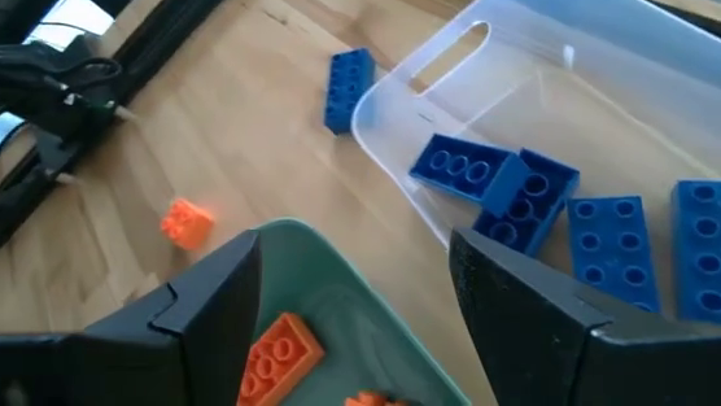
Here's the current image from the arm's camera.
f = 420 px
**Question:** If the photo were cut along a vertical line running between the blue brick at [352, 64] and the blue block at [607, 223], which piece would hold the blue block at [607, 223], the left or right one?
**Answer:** Right.

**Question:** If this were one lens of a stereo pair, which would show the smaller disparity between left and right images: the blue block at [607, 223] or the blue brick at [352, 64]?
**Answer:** The blue brick.

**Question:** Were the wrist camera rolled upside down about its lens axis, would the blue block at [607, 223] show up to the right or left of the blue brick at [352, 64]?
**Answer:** Left.

